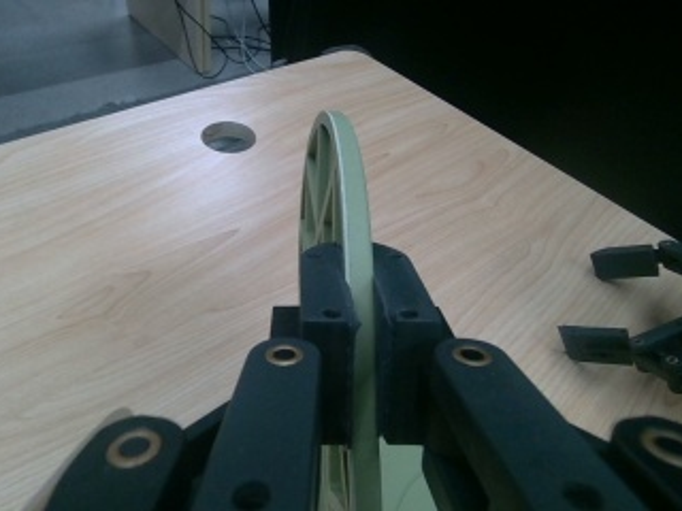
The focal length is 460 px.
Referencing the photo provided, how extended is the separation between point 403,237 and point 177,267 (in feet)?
0.57

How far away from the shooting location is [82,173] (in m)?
0.35

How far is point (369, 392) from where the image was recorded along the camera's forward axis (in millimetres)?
85

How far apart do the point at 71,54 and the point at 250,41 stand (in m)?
0.63

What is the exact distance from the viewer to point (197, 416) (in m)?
0.24

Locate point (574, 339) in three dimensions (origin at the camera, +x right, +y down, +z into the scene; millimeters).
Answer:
(145, 53, 301)

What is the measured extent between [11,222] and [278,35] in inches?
52.79

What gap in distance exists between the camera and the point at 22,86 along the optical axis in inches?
53.30

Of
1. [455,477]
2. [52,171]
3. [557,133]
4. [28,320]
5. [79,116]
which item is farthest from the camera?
[79,116]

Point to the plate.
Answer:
[339,192]

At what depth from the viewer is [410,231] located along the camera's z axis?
37.5 cm

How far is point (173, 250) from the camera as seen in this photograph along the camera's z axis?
316 mm

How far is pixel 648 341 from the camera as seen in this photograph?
0.895ft

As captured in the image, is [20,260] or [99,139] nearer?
[20,260]

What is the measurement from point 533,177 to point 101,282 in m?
0.39

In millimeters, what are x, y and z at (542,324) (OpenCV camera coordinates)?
(140, 49, 335)

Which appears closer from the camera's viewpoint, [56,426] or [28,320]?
[56,426]

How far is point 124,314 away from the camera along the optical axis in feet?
0.90
